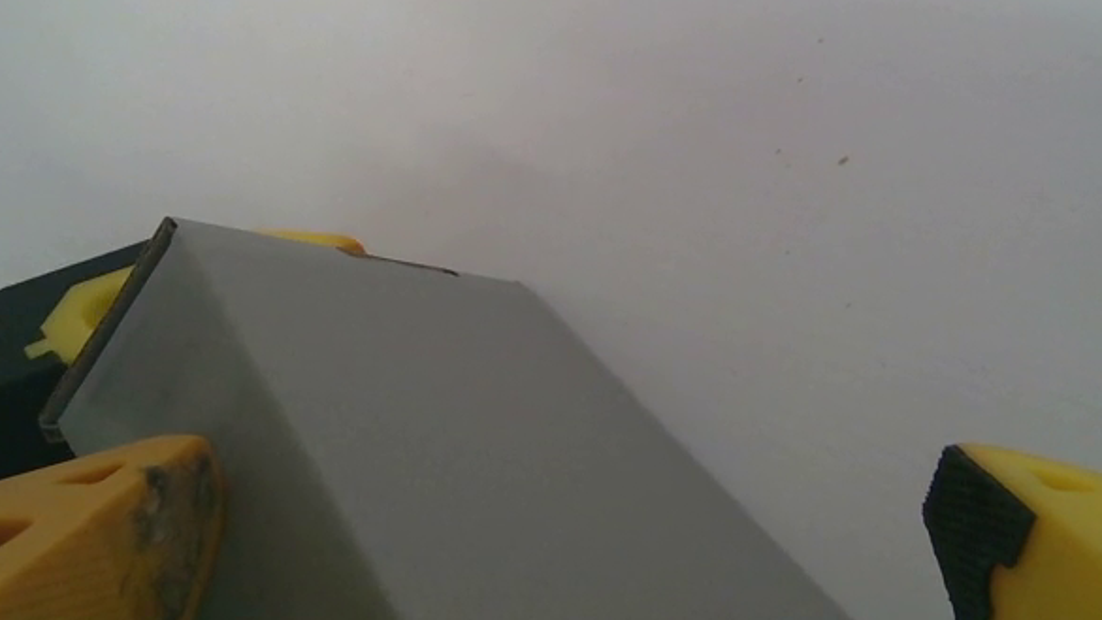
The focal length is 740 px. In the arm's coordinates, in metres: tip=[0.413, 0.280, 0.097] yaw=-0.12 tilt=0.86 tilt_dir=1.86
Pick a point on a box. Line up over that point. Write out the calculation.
Box: pixel (454, 455)
Going straight down, the gripper lands at: (728, 471)
Error right in the picture ≈ -0.022 m
Error up in the picture ≈ 0.003 m
Picture right, in the arm's axes = (cos(yaw), sin(yaw)) = (cos(-0.12), sin(-0.12)) = (0.993, -0.120)
Picture up, in the arm's axes = (-sin(yaw), cos(yaw)) = (0.120, 0.993)
Move = error right × picture right + error up × picture up = -0.022 × (0.993, -0.120) + 0.003 × (0.120, 0.993) = (-0.021, 0.006) m
Target = tip + move = (0.413, 0.280) + (-0.021, 0.006) = (0.392, 0.286) m
Distance to move = √((-0.021)² + 0.006²) = 0.022 m
Lined up before the move (within 0.02 m)? 0.022 ≥ 0.02, so no
